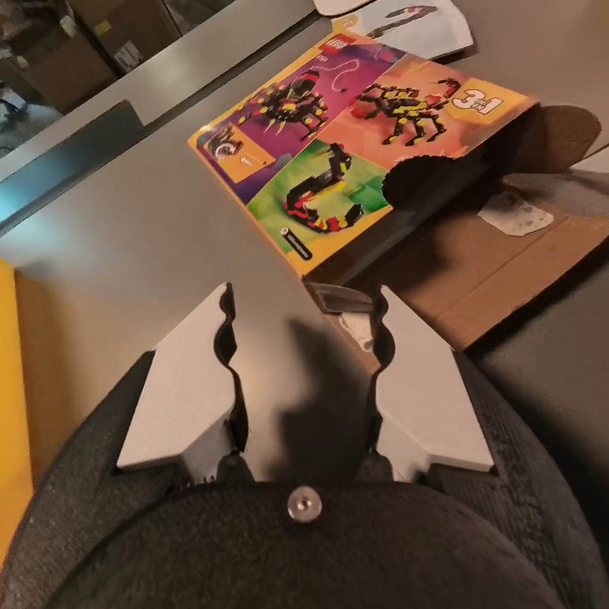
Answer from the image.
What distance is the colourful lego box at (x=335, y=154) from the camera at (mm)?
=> 153 mm
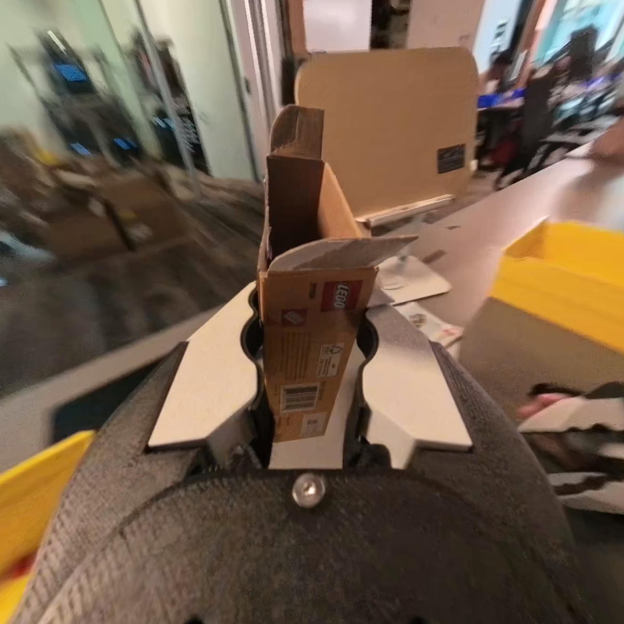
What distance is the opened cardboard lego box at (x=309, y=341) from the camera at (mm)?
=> 120 mm
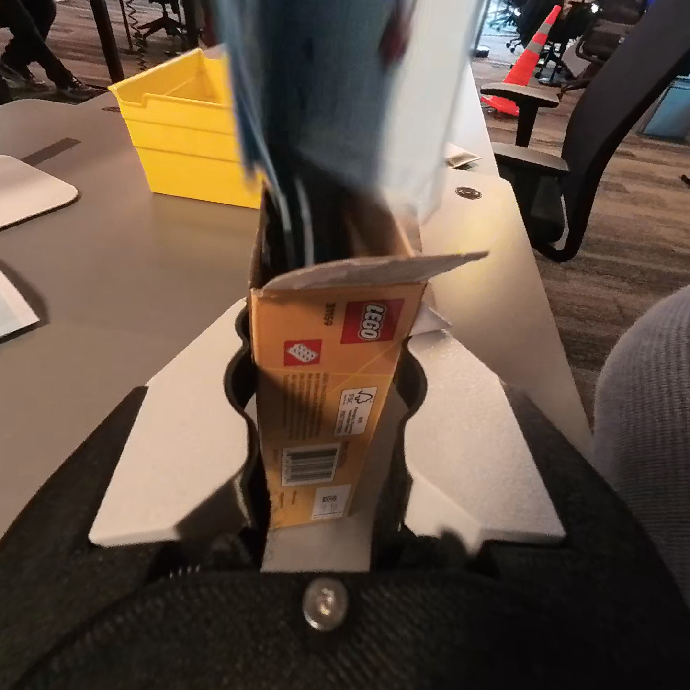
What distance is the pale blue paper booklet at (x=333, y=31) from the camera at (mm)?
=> 70 mm
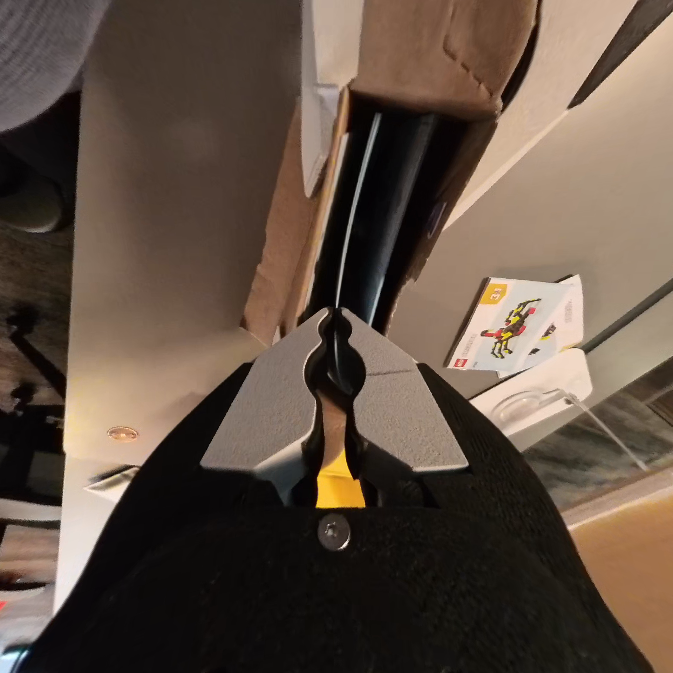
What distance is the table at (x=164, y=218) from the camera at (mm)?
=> 226 mm
